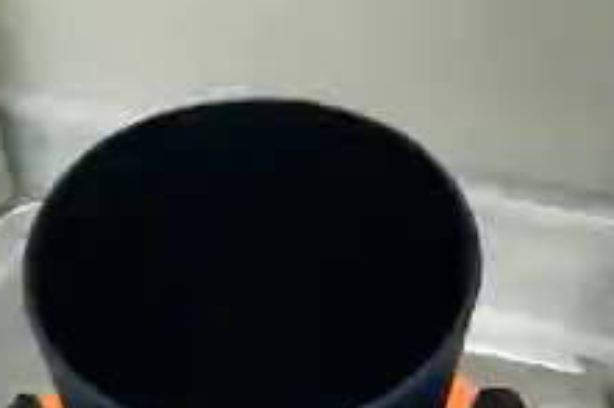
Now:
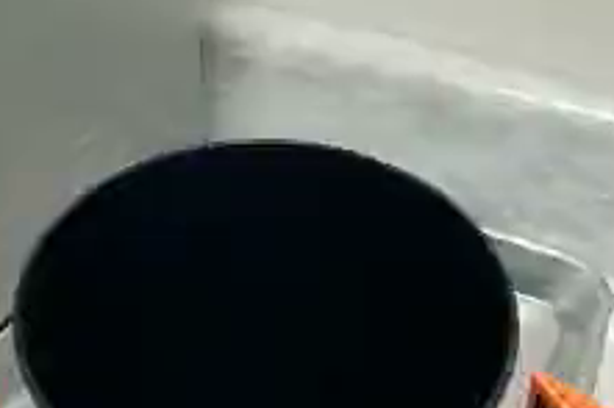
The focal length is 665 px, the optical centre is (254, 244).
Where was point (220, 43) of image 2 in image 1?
[17, 121]
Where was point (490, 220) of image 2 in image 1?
hidden
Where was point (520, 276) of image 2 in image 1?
hidden
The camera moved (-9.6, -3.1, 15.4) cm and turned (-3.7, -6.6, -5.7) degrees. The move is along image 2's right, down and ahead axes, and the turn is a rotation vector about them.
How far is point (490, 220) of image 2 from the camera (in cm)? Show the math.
Same point in image 1: hidden, so can't triangulate
Estimated depth ≈ 37.5 cm
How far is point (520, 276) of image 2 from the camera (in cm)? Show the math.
Same point in image 1: hidden, so can't triangulate
Estimated depth ≈ 34.6 cm
